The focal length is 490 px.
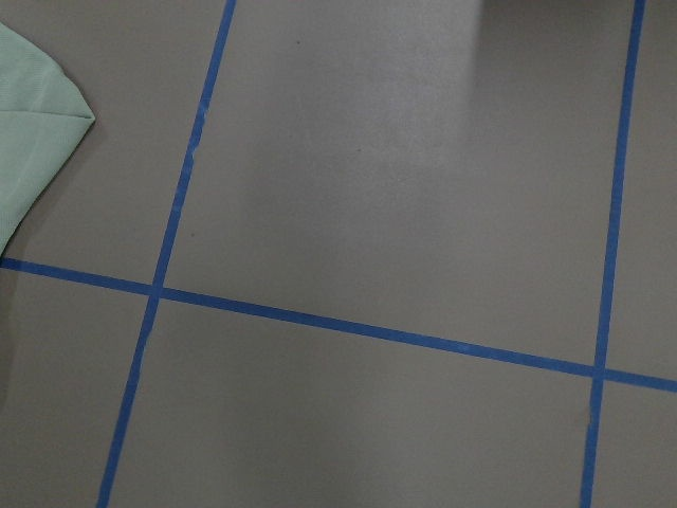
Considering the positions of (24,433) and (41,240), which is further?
(41,240)

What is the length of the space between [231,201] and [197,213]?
0.033 m

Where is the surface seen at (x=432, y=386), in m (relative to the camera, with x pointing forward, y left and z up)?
(0.427, -0.080, -0.117)

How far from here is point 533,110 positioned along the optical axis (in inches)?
18.41

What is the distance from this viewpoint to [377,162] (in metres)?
0.460

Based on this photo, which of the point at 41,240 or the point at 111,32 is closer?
the point at 41,240

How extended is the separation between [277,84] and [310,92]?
0.033 metres

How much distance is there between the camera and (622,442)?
41.8 centimetres

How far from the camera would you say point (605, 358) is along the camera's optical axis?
43.0 centimetres

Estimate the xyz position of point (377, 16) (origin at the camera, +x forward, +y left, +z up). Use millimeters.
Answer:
(485, -37, 234)

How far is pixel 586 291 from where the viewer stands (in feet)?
1.442

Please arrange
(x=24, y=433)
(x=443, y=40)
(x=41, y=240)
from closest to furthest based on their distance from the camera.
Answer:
(x=24, y=433) → (x=41, y=240) → (x=443, y=40)

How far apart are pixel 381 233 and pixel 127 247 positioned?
9.16 inches

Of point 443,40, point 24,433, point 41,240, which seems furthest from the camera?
point 443,40

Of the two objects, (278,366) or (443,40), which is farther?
(443,40)

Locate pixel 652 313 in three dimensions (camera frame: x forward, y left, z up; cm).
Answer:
(43.6, -27.9, -5.5)

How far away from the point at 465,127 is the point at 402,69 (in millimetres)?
84

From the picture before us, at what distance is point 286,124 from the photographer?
0.467 m

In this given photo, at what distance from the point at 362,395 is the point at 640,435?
242mm

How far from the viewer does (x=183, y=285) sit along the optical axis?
1.450 ft

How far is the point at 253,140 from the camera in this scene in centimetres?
46.4

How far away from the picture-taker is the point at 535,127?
1.524 ft

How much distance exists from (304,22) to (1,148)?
1.030 ft
